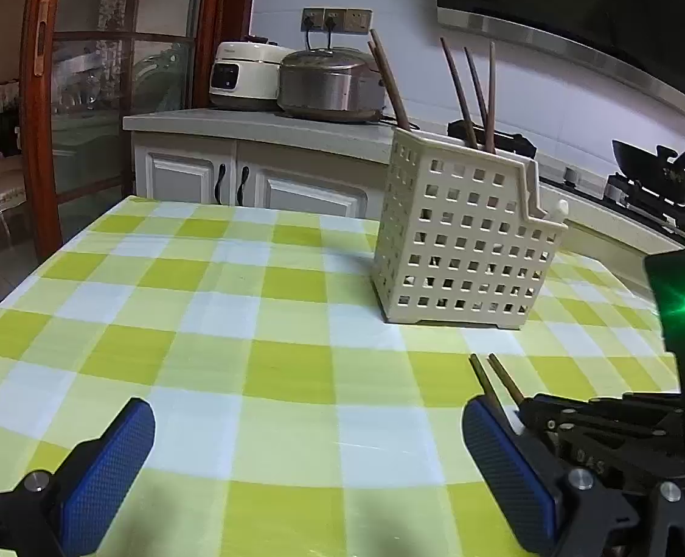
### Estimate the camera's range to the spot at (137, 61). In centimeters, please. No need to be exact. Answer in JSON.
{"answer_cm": 97}

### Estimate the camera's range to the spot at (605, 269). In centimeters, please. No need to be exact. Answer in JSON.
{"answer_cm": 56}

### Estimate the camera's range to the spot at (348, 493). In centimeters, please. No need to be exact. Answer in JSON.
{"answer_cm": 17}

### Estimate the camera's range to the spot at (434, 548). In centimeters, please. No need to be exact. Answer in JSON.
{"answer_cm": 14}

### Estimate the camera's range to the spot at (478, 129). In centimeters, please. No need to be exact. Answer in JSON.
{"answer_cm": 79}

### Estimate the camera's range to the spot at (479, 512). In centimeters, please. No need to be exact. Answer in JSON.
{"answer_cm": 16}

